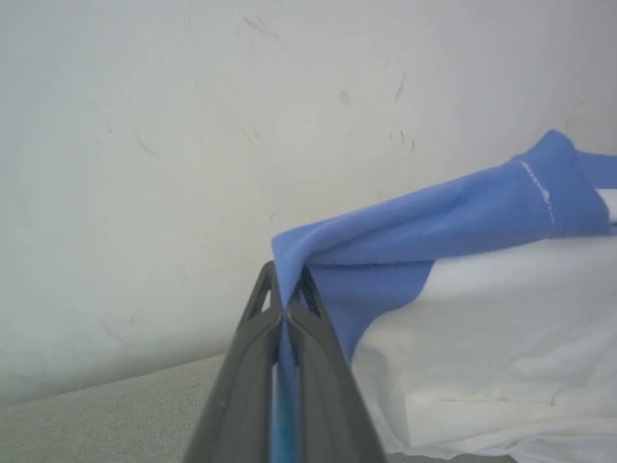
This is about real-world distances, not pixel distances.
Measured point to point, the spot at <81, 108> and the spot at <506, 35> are 0.423 metres apart.
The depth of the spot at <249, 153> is 0.338 metres.
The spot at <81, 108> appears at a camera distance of 0.272 metres.
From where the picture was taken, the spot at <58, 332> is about 0.422 metres away.
